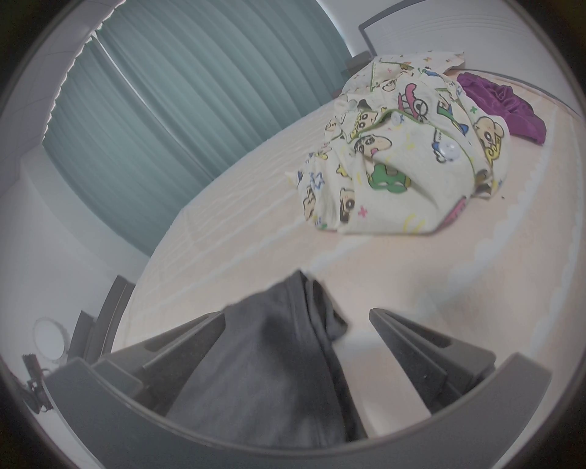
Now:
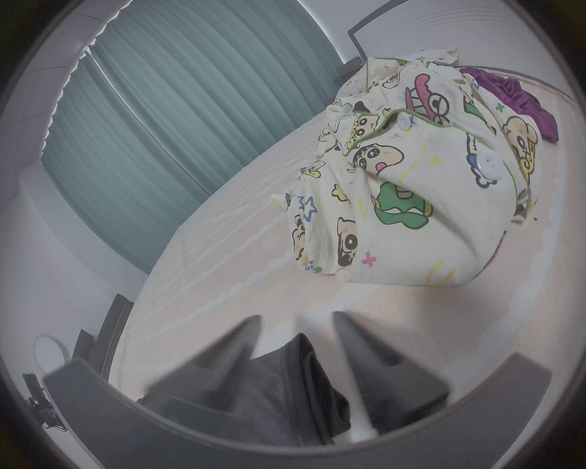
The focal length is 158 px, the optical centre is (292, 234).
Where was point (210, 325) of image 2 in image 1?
[225, 281]
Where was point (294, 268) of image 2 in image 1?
[304, 229]
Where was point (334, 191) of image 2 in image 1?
[339, 169]
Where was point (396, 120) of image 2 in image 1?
[390, 117]
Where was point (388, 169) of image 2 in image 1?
[379, 153]
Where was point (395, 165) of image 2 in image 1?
[385, 150]
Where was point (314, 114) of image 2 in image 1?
[320, 104]
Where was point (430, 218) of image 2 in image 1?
[409, 188]
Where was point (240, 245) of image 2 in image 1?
[252, 217]
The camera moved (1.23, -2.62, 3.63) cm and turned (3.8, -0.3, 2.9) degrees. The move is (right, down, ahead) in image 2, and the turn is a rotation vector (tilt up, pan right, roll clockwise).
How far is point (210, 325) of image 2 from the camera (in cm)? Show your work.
Match in image 1: (225, 281)
Lens distortion: too large to triangulate
Depth by eye ~ 16.2 cm
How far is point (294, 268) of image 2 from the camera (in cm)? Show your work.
Match in image 1: (304, 229)
Lens distortion: small
Without the rotation = (304, 229) rotated by (-3.8, 0.3, -2.9) degrees = (305, 239)
Parallax in y = 239 - 268 = -29 px
Pixels from centre = 239 - 234 = 5 px
Depth = (focal length * move down - pixels from centre * move ahead) / parallax = (158 * (-2.62) - 5 * 3.63) / (-29) = (-413.96 - 18.15) / (-29) = -432.11 / (-29) = 14.9 cm
